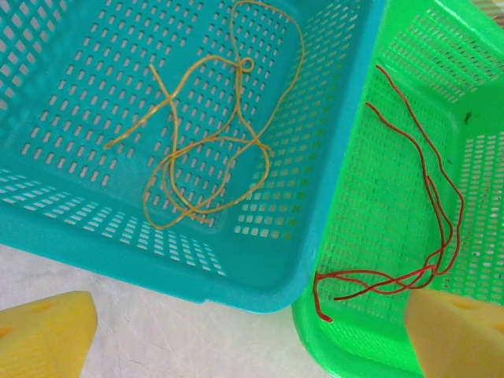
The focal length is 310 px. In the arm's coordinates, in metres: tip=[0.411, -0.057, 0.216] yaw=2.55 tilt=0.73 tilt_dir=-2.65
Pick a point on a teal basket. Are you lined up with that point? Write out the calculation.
Teal basket: pixel (157, 252)
Going straight down, the gripper lands at: (187, 278)
Gap right in the picture ≈ -0.014 m
Gap up in the picture ≈ 0.014 m
Picture right, in the arm's axes = (cos(yaw), sin(yaw)) = (cos(2.55), sin(2.55)) = (-0.830, 0.558)
Picture up, in the arm's axes = (-sin(yaw), cos(yaw)) = (-0.558, -0.830)
Move = gap right × picture right + gap up × picture up = -0.014 × (-0.830, 0.558) + 0.014 × (-0.558, -0.830) = (0.004, -0.019) m
Goal = tip + move = (0.411, -0.057) + (0.004, -0.019) = (0.415, -0.076) m
Distance to move = √(0.004² + (-0.019)²) = 0.019 m
Lined up (within 0.02 m)? 0.019 < 0.02, so yes
